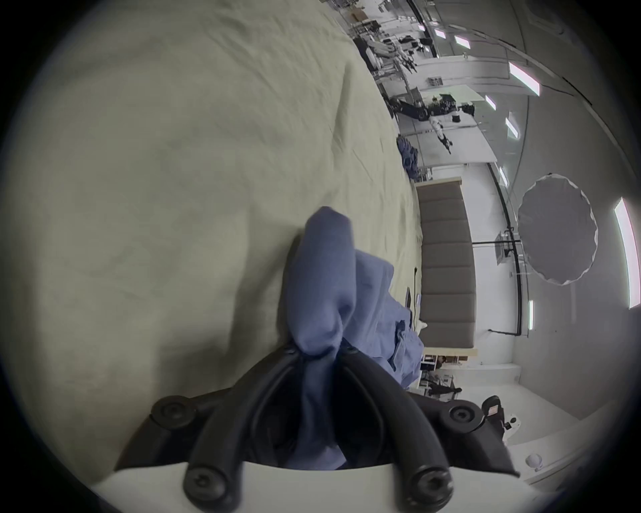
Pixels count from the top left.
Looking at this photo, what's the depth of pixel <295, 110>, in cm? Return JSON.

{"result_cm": 12.3}

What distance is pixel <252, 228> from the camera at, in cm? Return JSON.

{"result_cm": 9.3}

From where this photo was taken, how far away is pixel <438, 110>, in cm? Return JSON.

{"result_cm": 165.4}

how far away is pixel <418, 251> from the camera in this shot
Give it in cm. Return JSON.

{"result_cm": 91.5}

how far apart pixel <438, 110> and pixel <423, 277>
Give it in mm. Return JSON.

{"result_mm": 2311}

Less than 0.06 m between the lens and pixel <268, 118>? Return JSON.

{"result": false}

